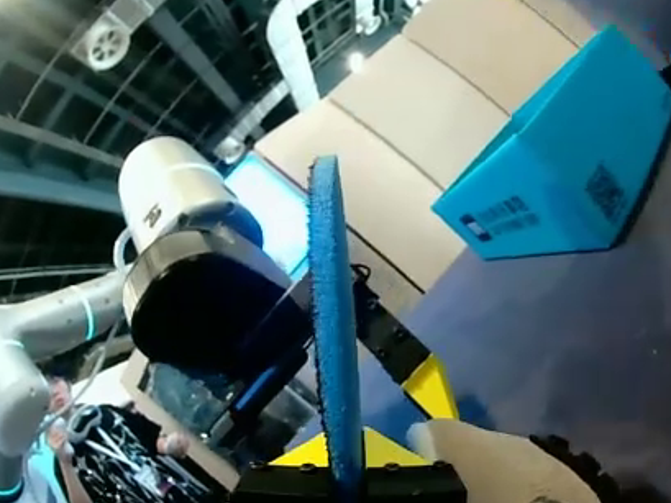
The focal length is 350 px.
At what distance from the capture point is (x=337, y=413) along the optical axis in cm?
7.0

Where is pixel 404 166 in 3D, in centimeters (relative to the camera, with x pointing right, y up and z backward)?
(43.2, 55.5, -214.2)

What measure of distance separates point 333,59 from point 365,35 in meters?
0.74

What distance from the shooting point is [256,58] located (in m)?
4.95

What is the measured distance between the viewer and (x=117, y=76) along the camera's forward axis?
347.1 centimetres

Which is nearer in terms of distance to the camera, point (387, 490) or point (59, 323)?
point (387, 490)

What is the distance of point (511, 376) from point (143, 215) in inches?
13.35

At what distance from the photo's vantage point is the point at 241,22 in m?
4.12

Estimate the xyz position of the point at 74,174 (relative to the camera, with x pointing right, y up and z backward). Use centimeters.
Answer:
(-373.7, 127.1, -386.4)

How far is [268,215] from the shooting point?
1853 mm

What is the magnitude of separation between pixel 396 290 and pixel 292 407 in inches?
40.04

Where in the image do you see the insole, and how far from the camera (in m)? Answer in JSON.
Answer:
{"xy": [328, 326], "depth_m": 0.073}

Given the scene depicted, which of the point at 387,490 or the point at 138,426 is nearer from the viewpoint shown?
the point at 387,490

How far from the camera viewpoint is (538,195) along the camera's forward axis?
0.30 meters

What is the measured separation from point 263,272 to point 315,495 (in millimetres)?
127

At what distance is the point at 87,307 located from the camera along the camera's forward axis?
1.499 ft

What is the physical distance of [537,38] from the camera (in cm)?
171.8

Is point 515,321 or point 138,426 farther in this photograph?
point 138,426
